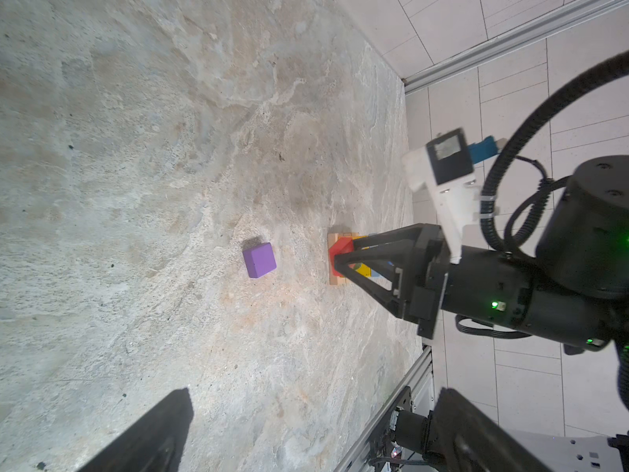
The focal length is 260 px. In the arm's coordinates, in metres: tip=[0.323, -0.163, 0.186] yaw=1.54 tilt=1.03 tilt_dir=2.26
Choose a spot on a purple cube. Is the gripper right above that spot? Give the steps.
Purple cube: at (257, 256)
Where the gripper would land: (129, 344)
Offset right in the image ≈ 0.108 m
Offset up in the image ≈ 0.072 m
Image right, in the arm's axes = (cos(yaw), sin(yaw)) = (cos(1.54), sin(1.54)) = (0.031, 1.000)
Image up, in the arm's axes = (-sin(yaw), cos(yaw)) = (-1.000, 0.031)
Move = offset right * image right + offset up * image up = 0.108 * (0.031, 1.000) + 0.072 * (-1.000, 0.031) = (-0.069, 0.110) m
New position = tip + move = (0.323, -0.163) + (-0.069, 0.110) = (0.254, -0.053) m
Length of the move = sqrt((-0.069)^2 + 0.110^2) = 0.130 m
Lined up (within 0.02 m)? 0.130 >= 0.02, so no
